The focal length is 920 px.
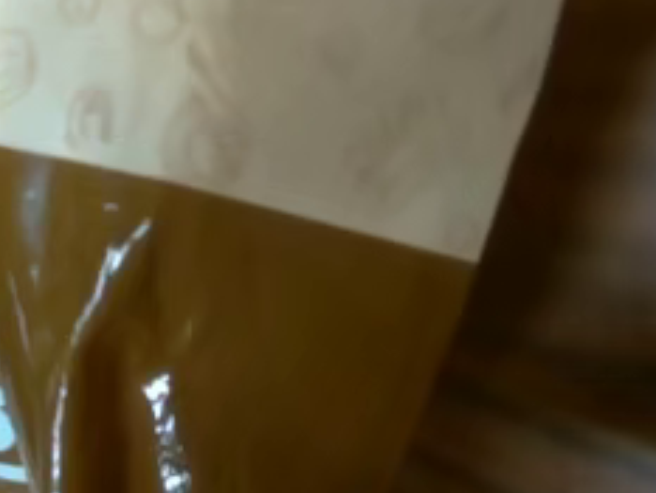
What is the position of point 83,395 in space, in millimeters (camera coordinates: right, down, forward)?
(-21, 13, 75)

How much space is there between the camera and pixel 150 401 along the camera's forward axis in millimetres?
76

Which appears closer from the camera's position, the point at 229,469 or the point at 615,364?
the point at 229,469

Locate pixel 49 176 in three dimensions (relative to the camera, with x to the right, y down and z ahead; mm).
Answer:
(-25, -6, 79)

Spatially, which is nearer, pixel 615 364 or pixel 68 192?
pixel 68 192

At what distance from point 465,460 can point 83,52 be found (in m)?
0.071

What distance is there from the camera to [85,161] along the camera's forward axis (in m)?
0.079

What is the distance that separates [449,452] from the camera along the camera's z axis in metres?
0.121

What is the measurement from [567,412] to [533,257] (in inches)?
0.75

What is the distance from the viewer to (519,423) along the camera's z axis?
0.379ft

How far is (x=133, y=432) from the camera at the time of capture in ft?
0.247

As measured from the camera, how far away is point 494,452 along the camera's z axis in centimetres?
11.8

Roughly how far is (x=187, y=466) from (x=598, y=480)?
0.058m

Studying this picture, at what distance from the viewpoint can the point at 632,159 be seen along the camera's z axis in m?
0.104

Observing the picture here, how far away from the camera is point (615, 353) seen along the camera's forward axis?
109 millimetres

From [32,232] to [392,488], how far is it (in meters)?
0.068

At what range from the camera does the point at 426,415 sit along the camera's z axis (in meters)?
0.121

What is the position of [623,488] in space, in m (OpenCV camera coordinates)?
(0.034, 0.028, 0.111)
